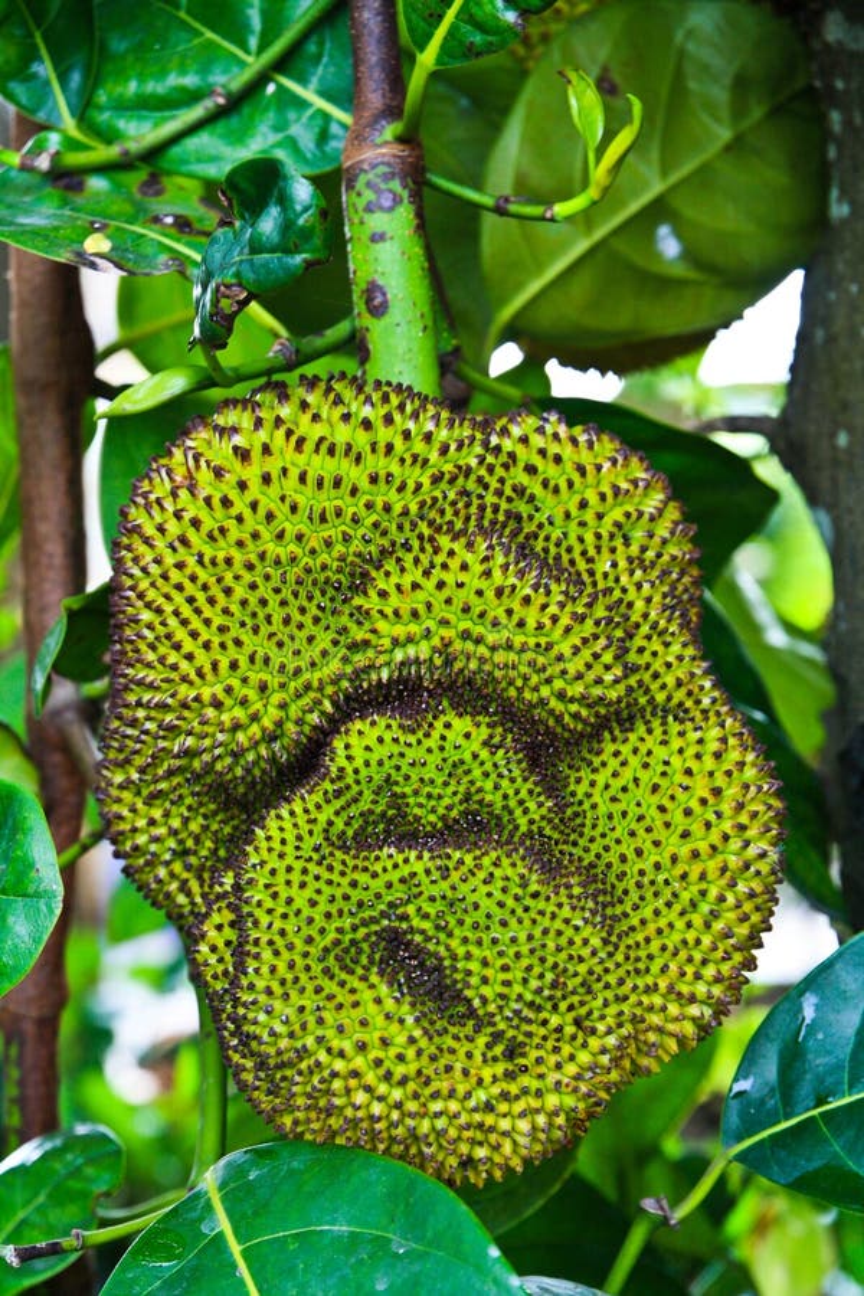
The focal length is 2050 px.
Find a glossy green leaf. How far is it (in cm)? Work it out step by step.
Location: (785, 765)
Opposite edges: (707, 595), (840, 920)
Span in the image = √((840 - 707)² + (920 - 595)²) = 351 px
Real span ≈ 14.0 cm
Depth = focal length × real span / span in the image = 2050 × 14.0 / 351 = 81.8 cm
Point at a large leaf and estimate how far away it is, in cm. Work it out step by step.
Location: (687, 477)
Opposite edges: (543, 399), (753, 529)
Span in the image = √((753 - 543)² + (529 - 399)²) = 247 px
Real span ≈ 9.8 cm
Depth = focal length × real span / span in the image = 2050 × 9.8 / 247 = 81.3 cm
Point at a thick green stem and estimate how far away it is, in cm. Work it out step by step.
Location: (209, 1096)
Opposite edges: (199, 987), (199, 1182)
Span in the image = 1182 - 987 = 195 px
Real span ≈ 6.7 cm
Depth = focal length × real span / span in the image = 2050 × 6.7 / 195 = 70.4 cm
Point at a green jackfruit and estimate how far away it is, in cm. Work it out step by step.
Location: (429, 765)
Opposite edges: (303, 385), (556, 1145)
Span in the image = √((556 - 303)² + (1145 - 385)²) = 801 px
Real span ≈ 25.0 cm
Depth = focal length × real span / span in the image = 2050 × 25.0 / 801 = 64.0 cm
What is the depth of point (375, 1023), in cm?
62.8
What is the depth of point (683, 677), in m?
0.651
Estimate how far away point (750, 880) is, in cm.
63.6
